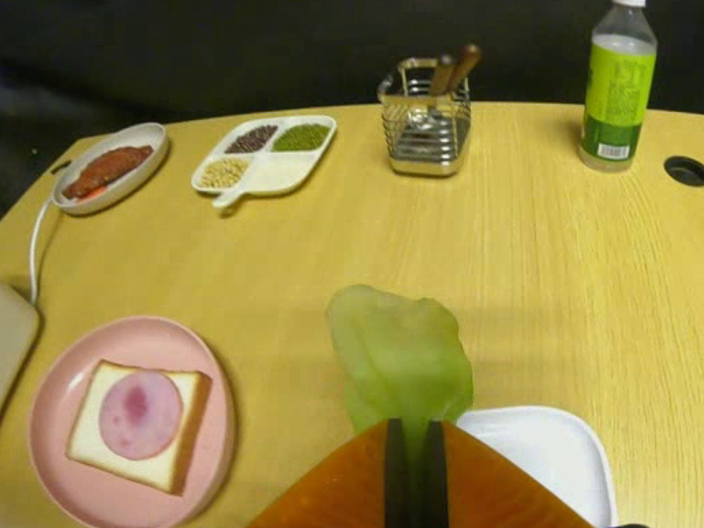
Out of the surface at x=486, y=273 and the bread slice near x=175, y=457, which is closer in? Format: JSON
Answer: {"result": "bread slice near x=175, y=457"}
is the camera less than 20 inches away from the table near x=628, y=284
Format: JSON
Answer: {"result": true}
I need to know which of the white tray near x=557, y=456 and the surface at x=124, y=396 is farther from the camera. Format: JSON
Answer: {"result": "surface at x=124, y=396"}
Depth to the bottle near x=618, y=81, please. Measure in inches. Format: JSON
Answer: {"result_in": 12.1}
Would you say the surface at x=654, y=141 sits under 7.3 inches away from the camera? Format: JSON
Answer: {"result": false}
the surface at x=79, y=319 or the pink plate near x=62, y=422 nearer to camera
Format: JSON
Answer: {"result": "pink plate near x=62, y=422"}
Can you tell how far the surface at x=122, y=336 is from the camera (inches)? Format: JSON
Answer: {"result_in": 13.6}
